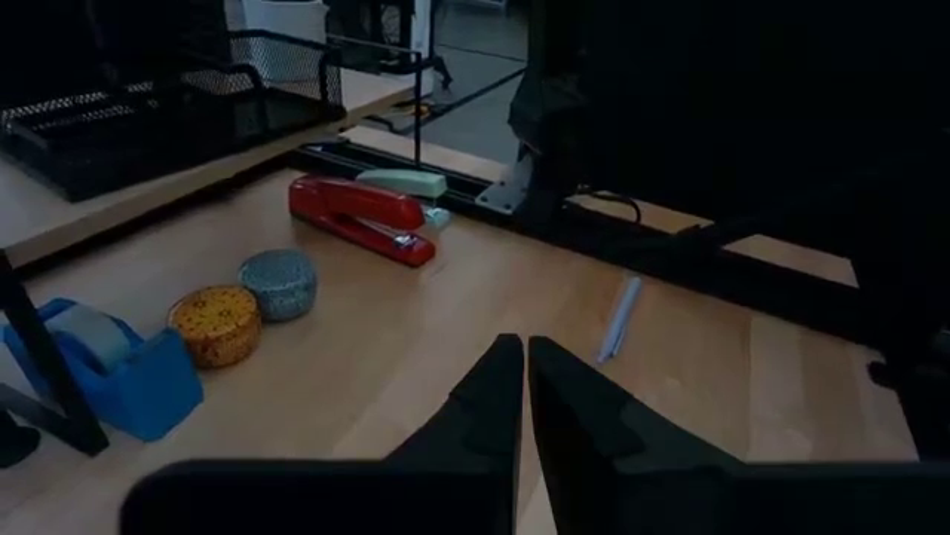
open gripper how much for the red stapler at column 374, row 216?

about 0.066 meters

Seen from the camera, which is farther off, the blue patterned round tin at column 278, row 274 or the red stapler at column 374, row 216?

the red stapler

